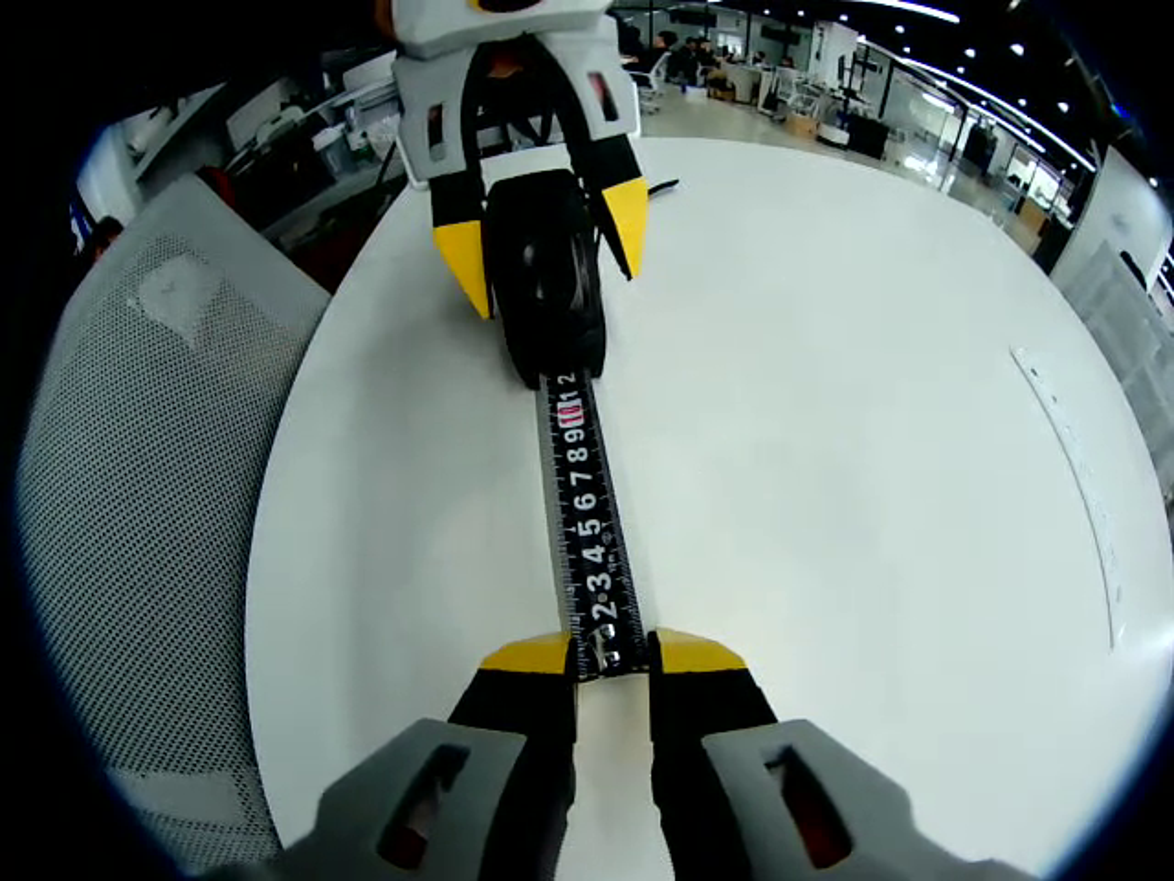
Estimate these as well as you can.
Q1. How far off is the black tape measure at column 600, row 606 from whoever took this picture?
A1. roughly 11.6 centimeters

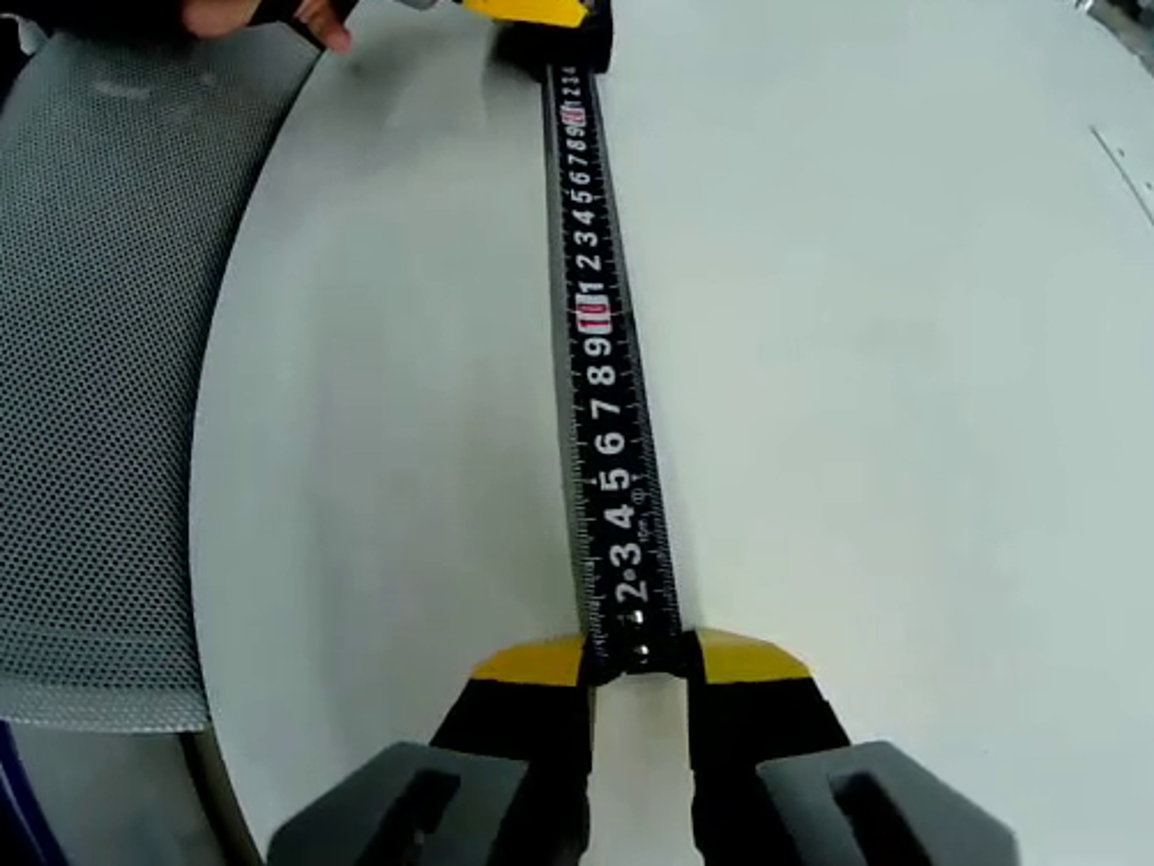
Q2. How far off is the black tape measure at column 620, row 540 from whoever took this picture?
A2. roughly 11.9 centimeters

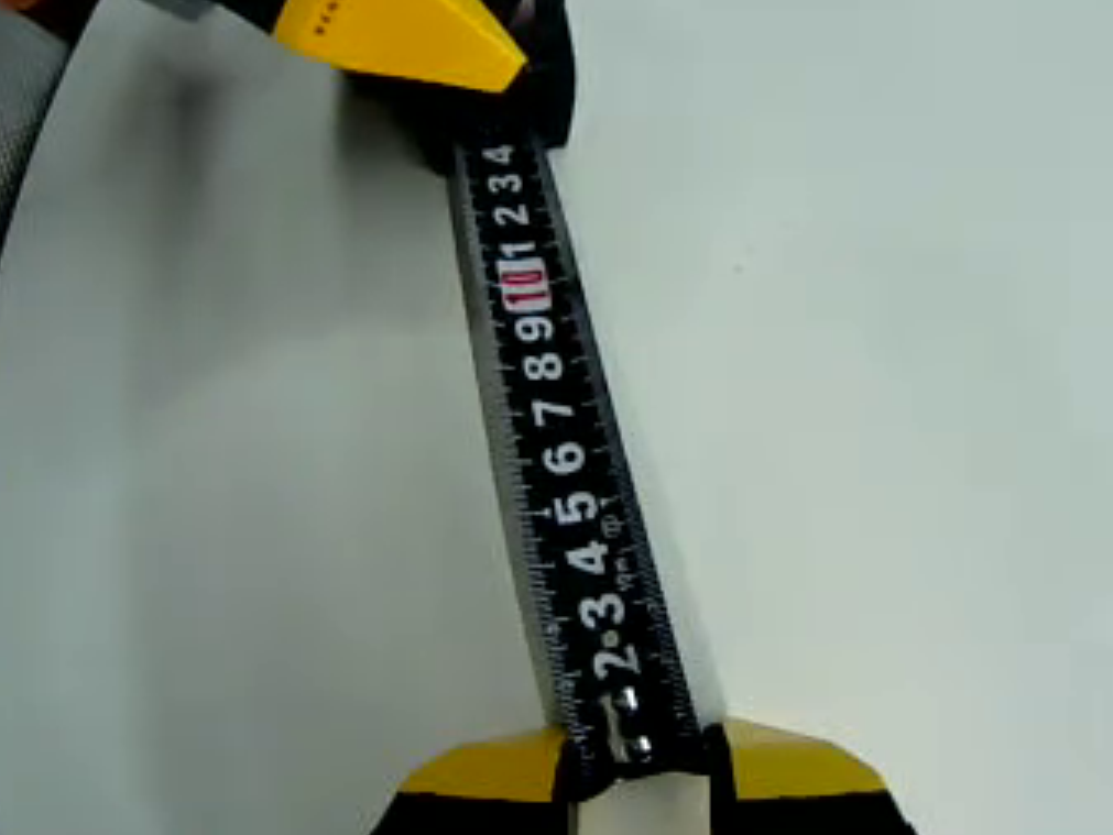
Q3. How far off is the tape measure at column 576, row 529 from whoever took this picture?
A3. roughly 12.5 centimeters

